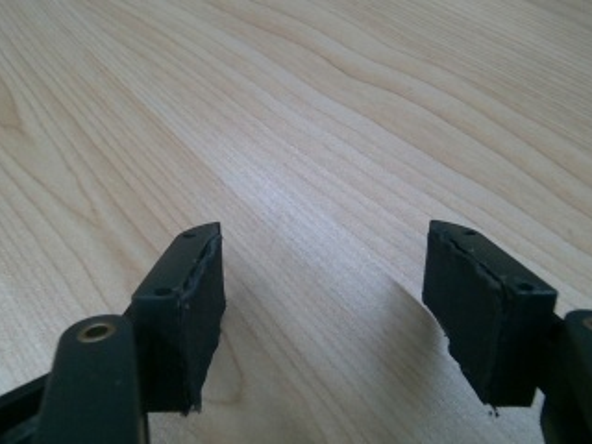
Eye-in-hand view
If you measured from the camera, would pixel (461, 87) or pixel (39, 306) be closer?
=> That would be pixel (39, 306).
Looking at this photo, is pixel (309, 426) or pixel (26, 104) farther from where the picture was taken?
=> Pixel (26, 104) is farther.
Say the depth of pixel (402, 293).
=> About 0.112 m from the camera.
How far is pixel (428, 296) from pixel (39, 306)?
=> Roughly 0.103 m in a straight line.
Say the depth of pixel (428, 296).
=> It's about 0.106 m away.
